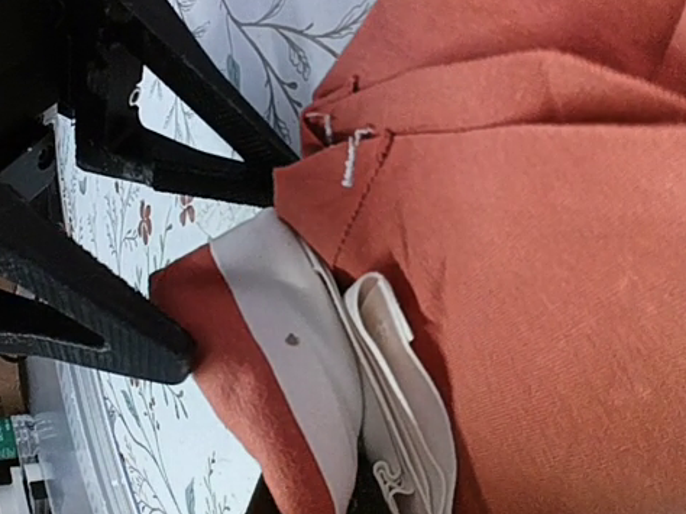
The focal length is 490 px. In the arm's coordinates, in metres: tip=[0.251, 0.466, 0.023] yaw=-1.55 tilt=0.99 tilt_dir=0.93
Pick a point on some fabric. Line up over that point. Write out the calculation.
Fabric: pixel (537, 144)
Spot straight below the gripper: (326, 468)
Offset right in the picture ≈ 0.050 m
Offset up in the picture ≈ 0.058 m
Picture right, in the arm's axes = (cos(yaw), sin(yaw)) = (cos(-1.55), sin(-1.55)) = (0.021, -1.000)
Picture up, in the arm's axes = (-sin(yaw), cos(yaw)) = (1.000, 0.021)
Move = offset right × picture right + offset up × picture up = 0.050 × (0.021, -1.000) + 0.058 × (1.000, 0.021) = (0.059, -0.049) m
Goal = tip + move = (0.251, 0.466) + (0.059, -0.049) = (0.310, 0.417) m
Length of the move = √(0.059² + (-0.049)²) = 0.077 m
Already lined up (within 0.02 m)? 0.077 ≥ 0.02, so no
